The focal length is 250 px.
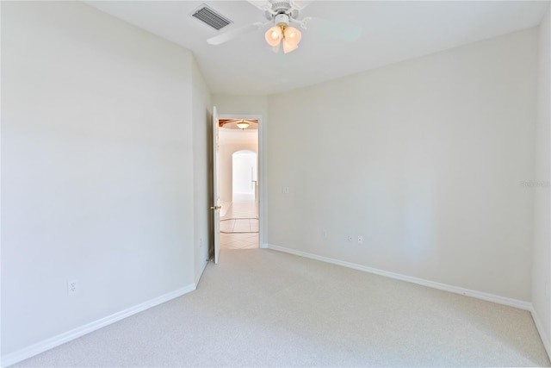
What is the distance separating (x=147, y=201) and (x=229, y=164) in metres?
8.58

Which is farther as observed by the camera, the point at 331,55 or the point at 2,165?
the point at 331,55

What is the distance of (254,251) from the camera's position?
4.34 metres

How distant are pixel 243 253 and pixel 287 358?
2.46 metres

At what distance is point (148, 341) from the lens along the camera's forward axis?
2004 millimetres

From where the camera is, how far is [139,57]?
2396 mm

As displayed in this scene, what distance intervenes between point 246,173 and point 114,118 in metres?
13.3

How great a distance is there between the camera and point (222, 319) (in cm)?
231

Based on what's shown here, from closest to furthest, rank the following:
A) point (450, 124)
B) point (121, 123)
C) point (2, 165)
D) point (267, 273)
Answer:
point (2, 165) → point (121, 123) → point (450, 124) → point (267, 273)

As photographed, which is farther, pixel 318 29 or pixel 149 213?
pixel 149 213

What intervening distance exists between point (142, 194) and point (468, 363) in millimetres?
2938

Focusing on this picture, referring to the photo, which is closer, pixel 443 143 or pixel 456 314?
pixel 456 314

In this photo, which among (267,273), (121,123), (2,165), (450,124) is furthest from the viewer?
(267,273)

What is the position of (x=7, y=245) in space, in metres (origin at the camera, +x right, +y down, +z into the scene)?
(-1.81, 0.41, 1.72)

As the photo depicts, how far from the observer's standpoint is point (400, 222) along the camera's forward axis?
10.4 ft

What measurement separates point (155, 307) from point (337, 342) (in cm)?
175

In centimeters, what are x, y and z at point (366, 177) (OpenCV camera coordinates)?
(123, -9, 345)

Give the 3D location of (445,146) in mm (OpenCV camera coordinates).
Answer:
(1892, -422, 2836)

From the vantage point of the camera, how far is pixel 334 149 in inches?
147

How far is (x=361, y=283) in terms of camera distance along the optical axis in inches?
121

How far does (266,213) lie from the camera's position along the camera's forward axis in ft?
14.9

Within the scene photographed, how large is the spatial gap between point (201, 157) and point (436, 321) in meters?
3.16

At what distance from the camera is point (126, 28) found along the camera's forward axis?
230 cm
